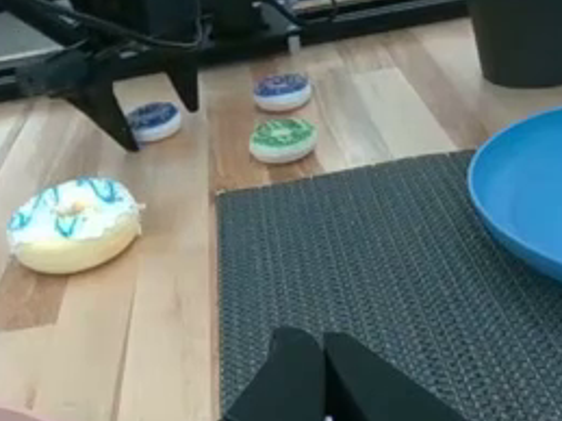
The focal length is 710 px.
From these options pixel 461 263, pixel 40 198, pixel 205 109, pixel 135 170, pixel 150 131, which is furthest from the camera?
pixel 205 109

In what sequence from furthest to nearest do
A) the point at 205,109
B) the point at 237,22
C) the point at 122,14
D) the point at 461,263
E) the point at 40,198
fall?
the point at 237,22 → the point at 205,109 → the point at 122,14 → the point at 40,198 → the point at 461,263

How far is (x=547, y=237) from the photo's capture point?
1.261 feet

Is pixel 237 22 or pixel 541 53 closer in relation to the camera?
pixel 541 53

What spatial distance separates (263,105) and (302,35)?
18.2 centimetres

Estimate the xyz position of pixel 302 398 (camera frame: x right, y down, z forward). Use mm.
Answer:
(2, 22, 81)

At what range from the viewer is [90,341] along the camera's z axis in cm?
36.8

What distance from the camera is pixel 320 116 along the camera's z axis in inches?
23.26

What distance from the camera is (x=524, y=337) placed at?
329 millimetres

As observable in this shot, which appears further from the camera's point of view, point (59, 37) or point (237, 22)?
point (237, 22)

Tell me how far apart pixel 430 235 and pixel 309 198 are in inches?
3.60

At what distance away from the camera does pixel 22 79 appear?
0.501m

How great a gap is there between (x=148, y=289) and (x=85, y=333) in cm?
4.5

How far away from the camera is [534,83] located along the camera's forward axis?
572mm

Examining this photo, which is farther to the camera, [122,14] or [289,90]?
[289,90]

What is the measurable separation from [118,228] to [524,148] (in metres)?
0.252

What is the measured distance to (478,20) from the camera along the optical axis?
0.576 m

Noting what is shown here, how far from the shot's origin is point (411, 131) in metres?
0.539

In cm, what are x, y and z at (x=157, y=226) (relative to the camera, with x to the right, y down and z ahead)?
(-8.2, 1.1, 46.5)

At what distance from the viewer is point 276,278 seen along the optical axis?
39.4 centimetres

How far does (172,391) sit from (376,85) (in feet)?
1.260

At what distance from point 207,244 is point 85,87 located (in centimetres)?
15.9

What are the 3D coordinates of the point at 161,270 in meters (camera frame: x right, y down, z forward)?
(-0.071, 0.036, 0.419)
